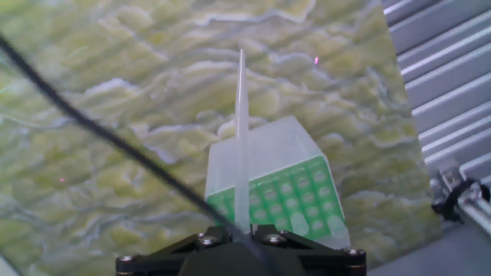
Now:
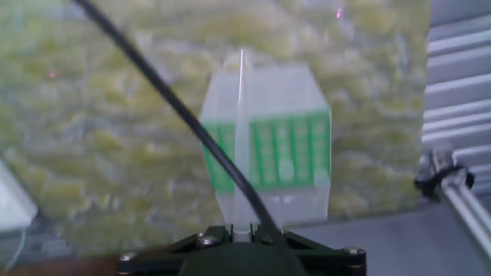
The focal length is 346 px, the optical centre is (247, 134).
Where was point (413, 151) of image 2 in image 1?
[421, 176]
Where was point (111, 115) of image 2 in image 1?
[122, 208]
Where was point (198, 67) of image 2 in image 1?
[195, 143]
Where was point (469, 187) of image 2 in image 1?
[487, 200]
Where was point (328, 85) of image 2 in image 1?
[319, 131]
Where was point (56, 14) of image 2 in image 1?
[58, 125]
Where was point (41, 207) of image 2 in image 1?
out of view
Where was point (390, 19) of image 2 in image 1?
[357, 60]
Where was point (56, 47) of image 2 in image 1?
[62, 155]
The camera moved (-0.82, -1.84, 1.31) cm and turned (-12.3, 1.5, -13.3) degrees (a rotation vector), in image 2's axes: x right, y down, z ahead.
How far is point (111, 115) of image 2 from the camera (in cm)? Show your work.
Match in image 1: (122, 208)
Lens distortion: small
Corrected for the turn = (122, 208) rotated by (12.3, -1.5, 13.3) degrees = (108, 102)
Disparity in y = 102 - 115 = -13 px
Pixels from centre = 102 - 134 = -32 px
Depth = (focal length × move down - pixels from centre × move ahead) / disparity = (346 × (-1.84) - (-32) × 1.31) / (-13) = (-636.64 - (-41.92)) / (-13) = -594.72 / (-13) = 45.7 cm
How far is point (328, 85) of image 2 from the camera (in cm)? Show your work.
Match in image 1: (319, 131)
Lens distortion: small
Corrected for the turn = (319, 131) rotated by (12.3, -1.5, 13.3) degrees = (318, 72)
Disparity in y = 72 - 85 = -13 px
Pixels from centre = 72 - 134 = -62 px
Depth = (focal length × move down - pixels from centre × move ahead) / disparity = (346 × (-1.84) - (-62) × 1.31) / (-13) = (-636.64 - (-81.22)) / (-13) = -555.42 / (-13) = 42.7 cm
